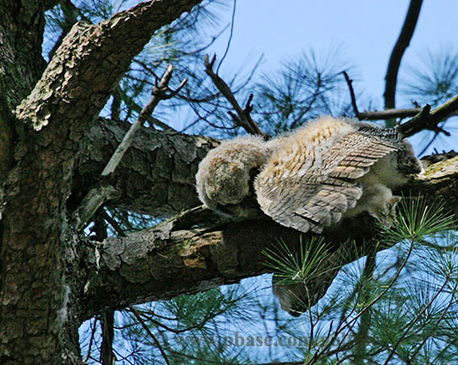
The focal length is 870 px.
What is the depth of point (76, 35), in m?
1.19
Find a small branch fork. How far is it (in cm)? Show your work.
Location: (121, 149)
Endpoints: (76, 228), (171, 65)
Apparent size = √((171 − 76)² + (228 − 65)²) = 189 px
True size ≈ 32.7 cm
Depth = focal length × true size / apparent size = 870 × 32.7 / 189 = 150.5 cm
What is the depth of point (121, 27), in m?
1.14
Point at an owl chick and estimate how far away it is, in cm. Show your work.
Location: (311, 173)
Endpoints: (198, 180), (419, 165)
Apparent size = √((419 − 198)² + (180 − 165)²) = 222 px
True size ≈ 35.6 cm
Depth = focal length × true size / apparent size = 870 × 35.6 / 222 = 139.5 cm
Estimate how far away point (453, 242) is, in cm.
128.9
